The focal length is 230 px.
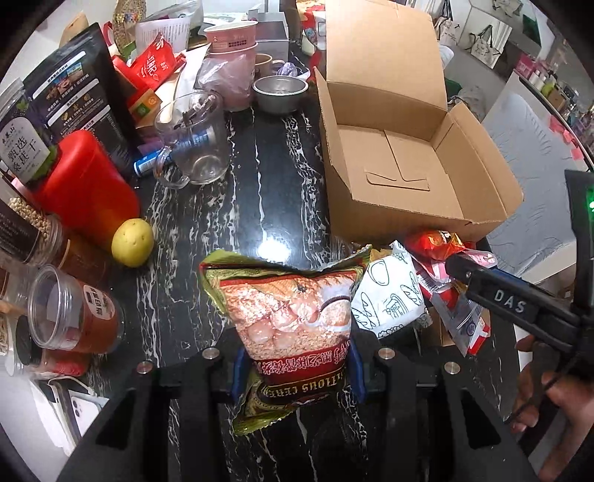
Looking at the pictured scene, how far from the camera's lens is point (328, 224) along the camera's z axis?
27.4cm

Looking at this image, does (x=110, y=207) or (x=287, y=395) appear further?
(x=110, y=207)

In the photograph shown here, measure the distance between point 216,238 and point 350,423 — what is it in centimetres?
25.9

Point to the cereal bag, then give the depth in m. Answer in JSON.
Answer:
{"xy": [293, 308], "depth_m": 0.082}

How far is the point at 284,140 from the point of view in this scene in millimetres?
329

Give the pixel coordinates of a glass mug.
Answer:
(195, 139)

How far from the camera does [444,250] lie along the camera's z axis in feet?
0.646

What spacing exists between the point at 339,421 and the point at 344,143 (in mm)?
376

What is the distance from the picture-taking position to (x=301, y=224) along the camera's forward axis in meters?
0.271

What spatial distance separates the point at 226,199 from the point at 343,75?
25.9 centimetres

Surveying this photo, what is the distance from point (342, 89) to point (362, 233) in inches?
9.22

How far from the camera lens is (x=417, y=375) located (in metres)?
0.064

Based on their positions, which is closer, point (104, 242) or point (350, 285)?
point (350, 285)

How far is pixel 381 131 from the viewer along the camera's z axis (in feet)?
1.156

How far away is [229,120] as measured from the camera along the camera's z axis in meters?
0.347

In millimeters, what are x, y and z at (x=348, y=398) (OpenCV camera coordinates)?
(54, 154, 197)

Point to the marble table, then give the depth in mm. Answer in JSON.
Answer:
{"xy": [238, 207], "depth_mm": 276}

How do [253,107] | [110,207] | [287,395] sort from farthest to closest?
[253,107]
[110,207]
[287,395]

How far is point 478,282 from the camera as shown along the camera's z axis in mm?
98

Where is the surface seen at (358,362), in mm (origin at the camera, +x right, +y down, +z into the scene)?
(23, 41, 74)
